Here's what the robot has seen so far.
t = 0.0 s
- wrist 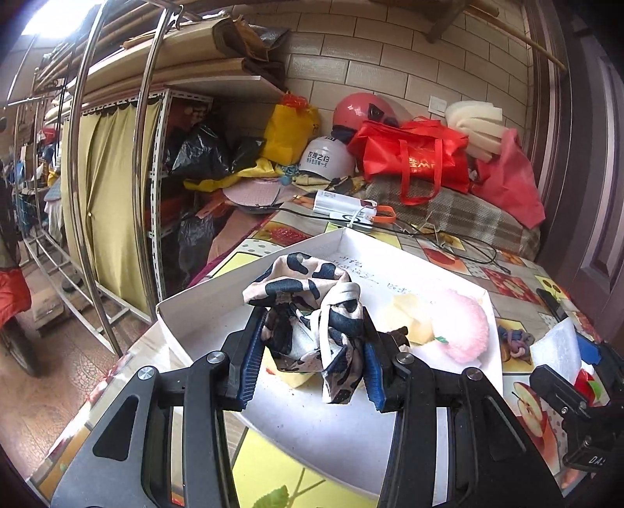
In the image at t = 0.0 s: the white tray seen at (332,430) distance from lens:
12.9cm.
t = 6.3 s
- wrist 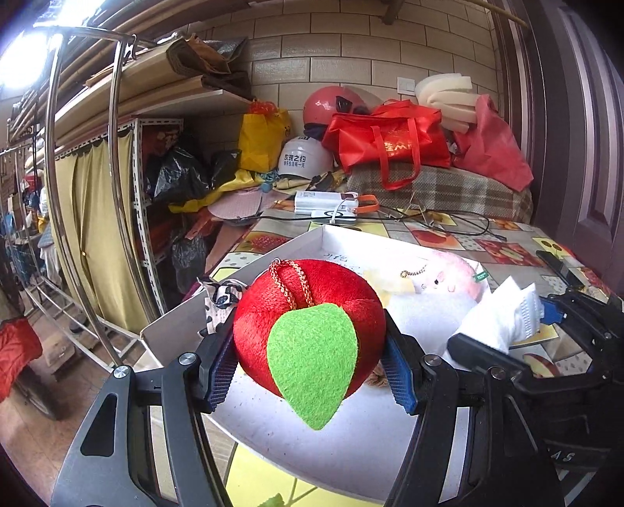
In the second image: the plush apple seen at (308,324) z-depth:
7.5cm.
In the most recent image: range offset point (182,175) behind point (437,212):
15.0cm.
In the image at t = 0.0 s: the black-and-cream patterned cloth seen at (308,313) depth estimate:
10.4cm.
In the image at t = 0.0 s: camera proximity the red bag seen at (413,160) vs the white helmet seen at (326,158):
The red bag.
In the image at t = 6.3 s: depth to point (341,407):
14.4cm.
